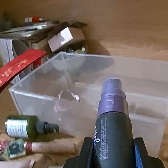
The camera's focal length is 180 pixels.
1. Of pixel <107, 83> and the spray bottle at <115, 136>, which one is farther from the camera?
pixel <107, 83>
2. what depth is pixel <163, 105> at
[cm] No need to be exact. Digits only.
31
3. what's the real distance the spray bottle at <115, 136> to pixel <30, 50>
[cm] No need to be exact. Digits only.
17
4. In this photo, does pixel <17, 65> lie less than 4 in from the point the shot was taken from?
No
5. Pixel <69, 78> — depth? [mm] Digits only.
434
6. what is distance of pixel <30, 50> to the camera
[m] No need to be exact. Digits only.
0.22
